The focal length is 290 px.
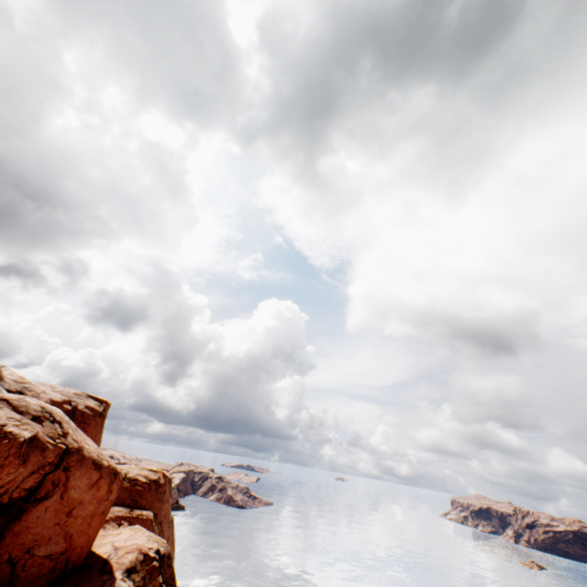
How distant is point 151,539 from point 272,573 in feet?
178

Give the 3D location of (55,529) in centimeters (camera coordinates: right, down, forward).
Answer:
(-1923, 1909, 2372)

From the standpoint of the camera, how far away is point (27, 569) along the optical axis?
71.8ft

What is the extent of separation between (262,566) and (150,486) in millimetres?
46433

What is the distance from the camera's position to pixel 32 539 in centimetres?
2239

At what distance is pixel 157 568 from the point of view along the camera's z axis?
27156 mm

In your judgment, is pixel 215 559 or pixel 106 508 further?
pixel 215 559

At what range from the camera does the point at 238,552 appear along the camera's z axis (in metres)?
76.5

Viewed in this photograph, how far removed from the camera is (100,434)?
35.8 m

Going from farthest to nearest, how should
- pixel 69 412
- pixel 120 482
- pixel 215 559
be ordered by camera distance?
pixel 215 559 → pixel 69 412 → pixel 120 482

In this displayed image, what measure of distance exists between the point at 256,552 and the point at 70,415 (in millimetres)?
74199

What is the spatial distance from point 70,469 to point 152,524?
2296cm

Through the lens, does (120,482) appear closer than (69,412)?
Yes

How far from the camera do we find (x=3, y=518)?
69.6 feet

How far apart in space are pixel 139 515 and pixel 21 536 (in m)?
22.3

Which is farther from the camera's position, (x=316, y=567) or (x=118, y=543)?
(x=316, y=567)

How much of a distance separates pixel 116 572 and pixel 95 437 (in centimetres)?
1443

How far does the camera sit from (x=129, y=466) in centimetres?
4794

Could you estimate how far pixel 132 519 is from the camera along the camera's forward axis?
128 feet

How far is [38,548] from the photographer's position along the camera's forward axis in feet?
74.3

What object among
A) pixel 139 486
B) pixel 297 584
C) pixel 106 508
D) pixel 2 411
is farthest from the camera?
pixel 297 584

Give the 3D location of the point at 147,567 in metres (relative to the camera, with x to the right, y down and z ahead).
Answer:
(-13.24, 24.78, 26.56)

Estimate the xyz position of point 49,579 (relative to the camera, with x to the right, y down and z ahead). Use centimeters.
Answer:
(-1928, 2254, 2316)
